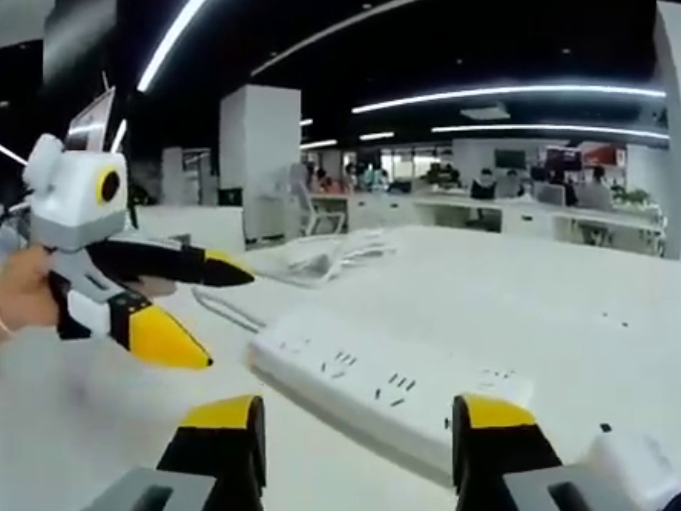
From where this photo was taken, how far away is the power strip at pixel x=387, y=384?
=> 18.1 cm.
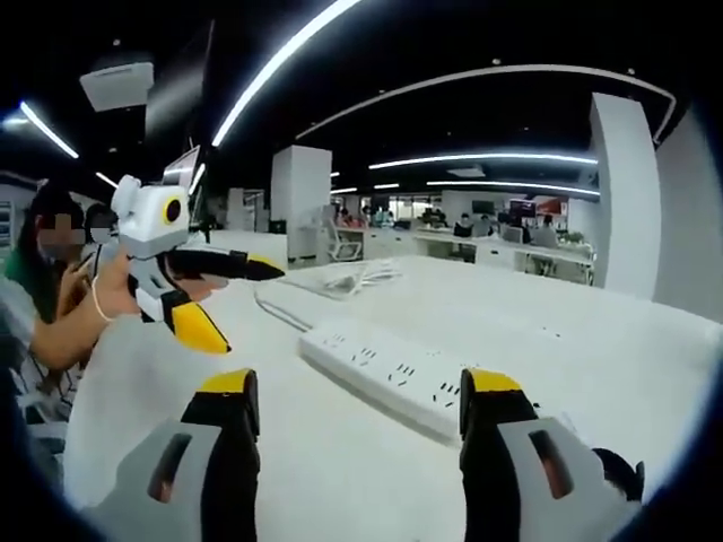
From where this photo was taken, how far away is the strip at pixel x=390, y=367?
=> 20.6 cm.
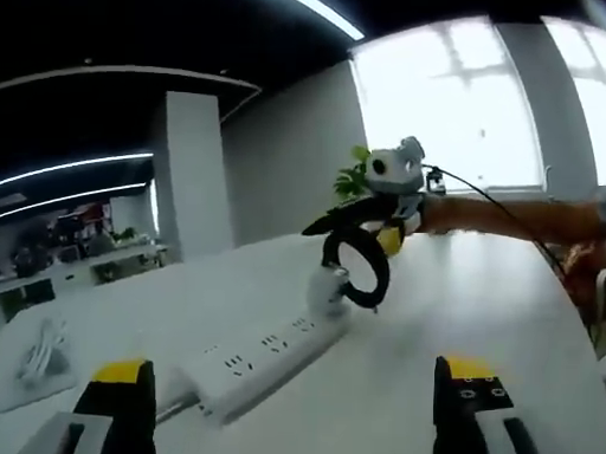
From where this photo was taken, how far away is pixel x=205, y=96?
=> 276.3 cm.
